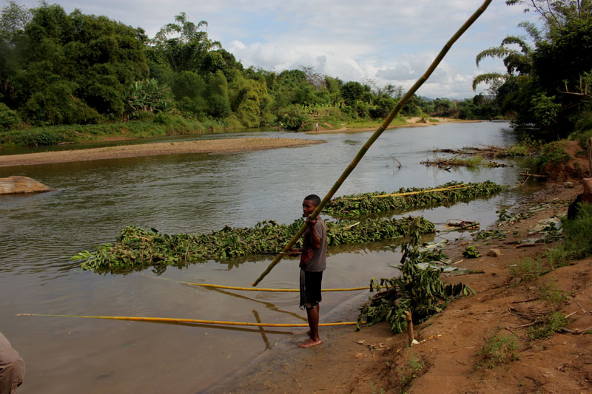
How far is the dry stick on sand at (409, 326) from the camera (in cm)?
357.0
